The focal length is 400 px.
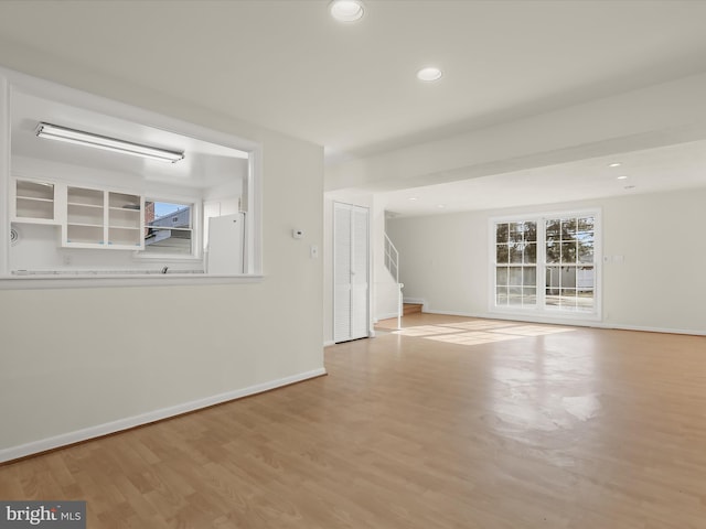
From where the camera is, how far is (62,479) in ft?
7.06

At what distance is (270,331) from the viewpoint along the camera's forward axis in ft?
12.5

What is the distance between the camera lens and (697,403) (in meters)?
3.34

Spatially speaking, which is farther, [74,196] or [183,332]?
[74,196]

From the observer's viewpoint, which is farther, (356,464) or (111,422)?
(111,422)

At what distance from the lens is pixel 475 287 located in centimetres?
935

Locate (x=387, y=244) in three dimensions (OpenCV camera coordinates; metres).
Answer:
(0.92, -0.54, 10.53)

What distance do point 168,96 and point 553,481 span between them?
3.63 m

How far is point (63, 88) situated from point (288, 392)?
9.43 ft

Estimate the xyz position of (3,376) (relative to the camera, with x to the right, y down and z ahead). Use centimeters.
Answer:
(-208, 67, 237)

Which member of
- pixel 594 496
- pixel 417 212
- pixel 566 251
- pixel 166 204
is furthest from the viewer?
pixel 417 212

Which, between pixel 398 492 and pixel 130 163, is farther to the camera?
pixel 130 163

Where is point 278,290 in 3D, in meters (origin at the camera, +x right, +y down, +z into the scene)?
(-0.73, 0.25, 3.88)

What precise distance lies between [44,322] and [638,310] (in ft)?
28.3

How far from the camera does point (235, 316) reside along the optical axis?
3527 mm

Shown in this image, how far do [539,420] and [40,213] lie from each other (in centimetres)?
622

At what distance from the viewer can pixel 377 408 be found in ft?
10.6

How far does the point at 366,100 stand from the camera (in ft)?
10.4

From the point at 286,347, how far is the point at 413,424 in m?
1.57

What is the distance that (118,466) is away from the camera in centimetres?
229

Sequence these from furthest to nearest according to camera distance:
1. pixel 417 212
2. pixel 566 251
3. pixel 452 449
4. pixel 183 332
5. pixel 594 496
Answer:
pixel 417 212 → pixel 566 251 → pixel 183 332 → pixel 452 449 → pixel 594 496

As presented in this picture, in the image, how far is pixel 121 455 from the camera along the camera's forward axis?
2.44 metres

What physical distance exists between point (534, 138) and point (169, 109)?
3.06 metres
